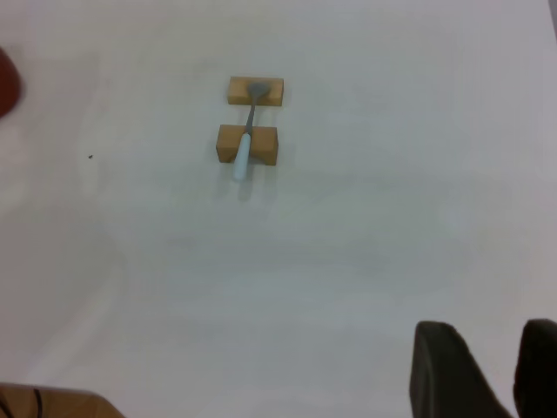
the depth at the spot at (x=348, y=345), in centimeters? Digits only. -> 47.5
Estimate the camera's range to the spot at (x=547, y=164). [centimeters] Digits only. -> 56.1
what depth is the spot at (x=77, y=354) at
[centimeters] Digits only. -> 47.9
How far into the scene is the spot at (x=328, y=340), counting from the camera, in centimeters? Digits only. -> 47.7
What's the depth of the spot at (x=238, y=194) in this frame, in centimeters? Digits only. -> 55.6
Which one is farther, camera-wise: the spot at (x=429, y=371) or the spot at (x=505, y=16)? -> spot at (x=505, y=16)
